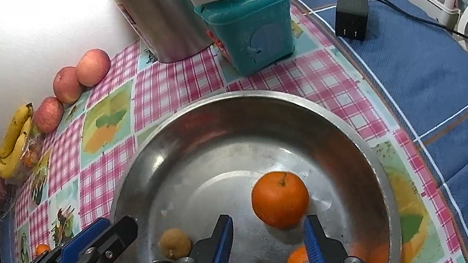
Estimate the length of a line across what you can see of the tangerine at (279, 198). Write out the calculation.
Real span: about 3.9 cm
Edges: (263, 222), (296, 175)
Span in pixels = sqrt((296 - 263)^2 + (222 - 175)^2) = 57 px
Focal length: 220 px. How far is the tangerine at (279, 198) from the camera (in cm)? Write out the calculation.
Distance = focal length * real span / span in pixels = 220 * 3.9 / 57 = 15.1 cm
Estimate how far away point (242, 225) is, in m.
0.175
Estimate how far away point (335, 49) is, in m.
0.222
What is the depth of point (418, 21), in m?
0.220
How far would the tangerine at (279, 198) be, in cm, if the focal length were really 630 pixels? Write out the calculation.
Distance = focal length * real span / span in pixels = 630 * 3.9 / 57 = 43.1 cm
